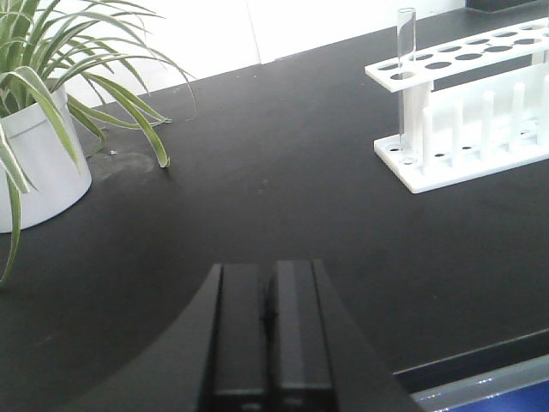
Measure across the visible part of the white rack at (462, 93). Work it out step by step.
Physical size ≈ 13.4 cm
Edges: (449, 42), (484, 174)
Size in pixels = √((484 − 449)² + (174 − 42)²) = 137 px
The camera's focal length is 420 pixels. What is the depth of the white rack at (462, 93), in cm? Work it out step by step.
Depth = focal length × physical size / size in pixels = 420 × 13.4 / 137 = 41.1 cm
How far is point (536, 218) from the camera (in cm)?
32.9
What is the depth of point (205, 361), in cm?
7.8
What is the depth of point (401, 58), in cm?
38.7
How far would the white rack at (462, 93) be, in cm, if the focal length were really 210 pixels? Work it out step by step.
Depth = focal length × physical size / size in pixels = 210 × 13.4 / 137 = 20.5 cm
